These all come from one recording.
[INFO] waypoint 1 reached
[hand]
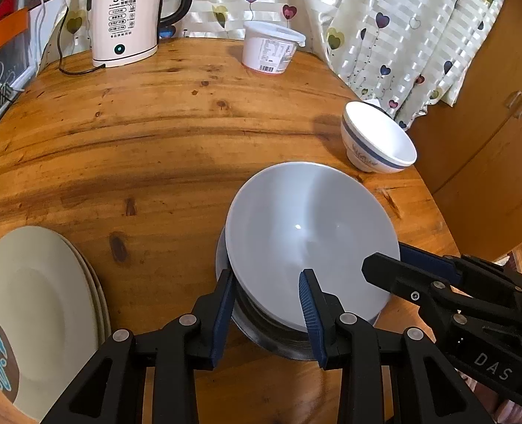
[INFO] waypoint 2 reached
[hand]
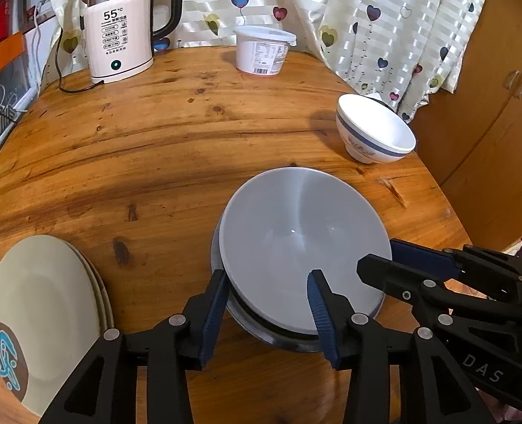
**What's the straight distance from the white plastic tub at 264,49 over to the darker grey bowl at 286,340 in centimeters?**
Approximately 41.6 centimetres.

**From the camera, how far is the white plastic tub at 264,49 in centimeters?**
Somewhere near 32.6 centimetres.

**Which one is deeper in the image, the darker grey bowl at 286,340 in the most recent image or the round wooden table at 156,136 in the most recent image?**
I think the round wooden table.

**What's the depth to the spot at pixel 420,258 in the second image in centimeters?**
Close to 12.2 centimetres.

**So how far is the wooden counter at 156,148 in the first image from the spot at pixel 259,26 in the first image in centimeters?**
Looks like 29.9 centimetres.

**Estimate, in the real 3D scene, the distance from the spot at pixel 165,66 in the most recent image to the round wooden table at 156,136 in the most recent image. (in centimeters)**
I get 25.4 centimetres.

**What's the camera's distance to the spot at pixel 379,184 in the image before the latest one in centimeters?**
That's 27.8 centimetres.

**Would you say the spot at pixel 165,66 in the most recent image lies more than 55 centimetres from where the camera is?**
no

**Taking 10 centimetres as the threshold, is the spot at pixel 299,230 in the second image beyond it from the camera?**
yes

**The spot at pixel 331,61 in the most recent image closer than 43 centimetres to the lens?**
no

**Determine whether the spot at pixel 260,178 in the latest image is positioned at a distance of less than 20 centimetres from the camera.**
yes

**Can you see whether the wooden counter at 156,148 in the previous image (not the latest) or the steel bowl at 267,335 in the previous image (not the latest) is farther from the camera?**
the wooden counter

